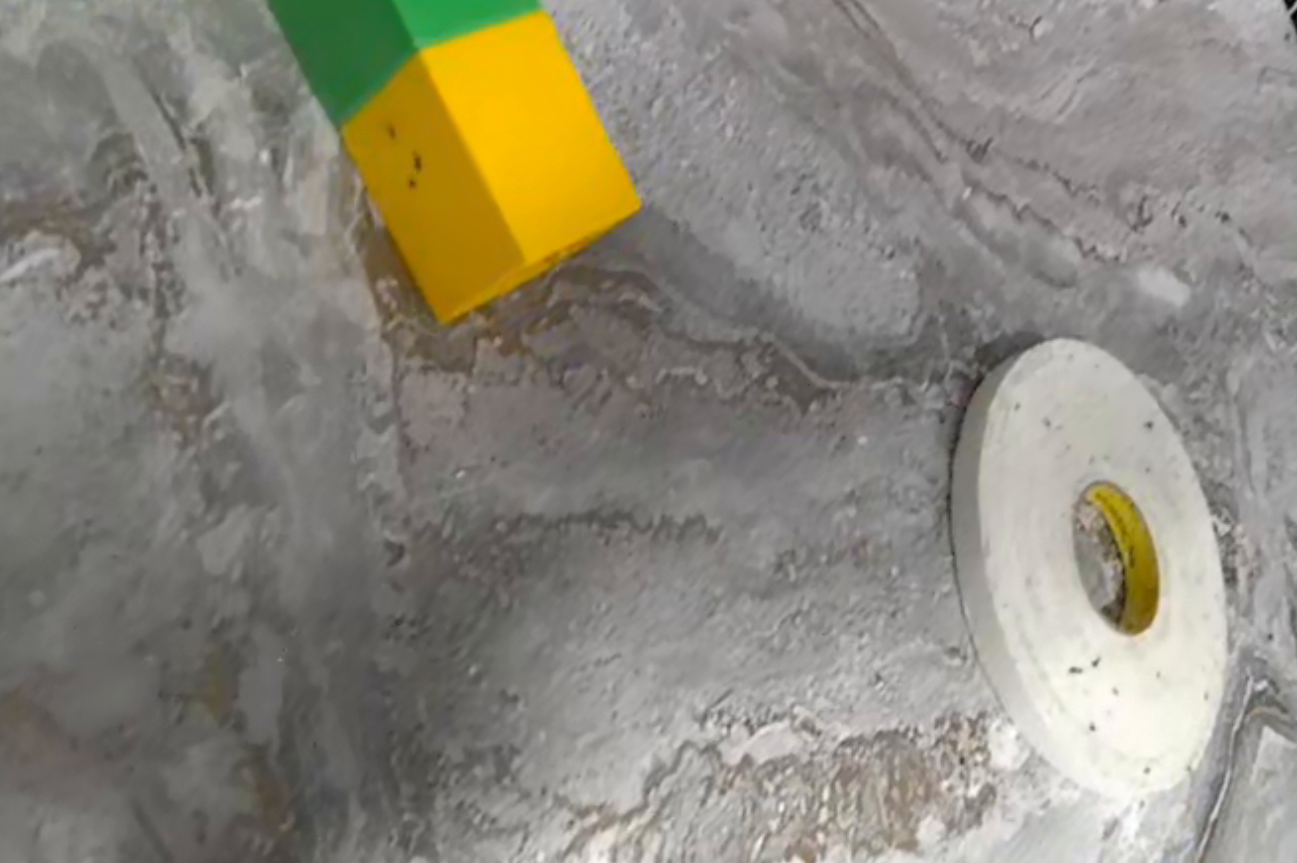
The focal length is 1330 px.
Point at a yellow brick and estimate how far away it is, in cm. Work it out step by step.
Location: (490, 165)
Opposite edges: (381, 213), (591, 105)
Size in pixels = sqrt((591 - 381)**2 + (213 - 105)**2) = 236 px
Actual size ~ 4.3 cm
Distance from the camera = focal length * actual size / size in pixels = 1330 * 4.3 / 236 = 24.2 cm
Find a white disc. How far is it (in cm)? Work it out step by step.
Location: (1070, 446)
Opposite edges: (1051, 343), (1127, 796)
Size in pixels = sqrt((1127 - 1051)**2 + (796 - 343)**2) = 459 px
Actual size ~ 11.8 cm
Distance from the camera = focal length * actual size / size in pixels = 1330 * 11.8 / 459 = 34.2 cm
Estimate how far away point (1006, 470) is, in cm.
35.1
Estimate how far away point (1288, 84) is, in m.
0.565
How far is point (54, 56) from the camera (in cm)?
21.6
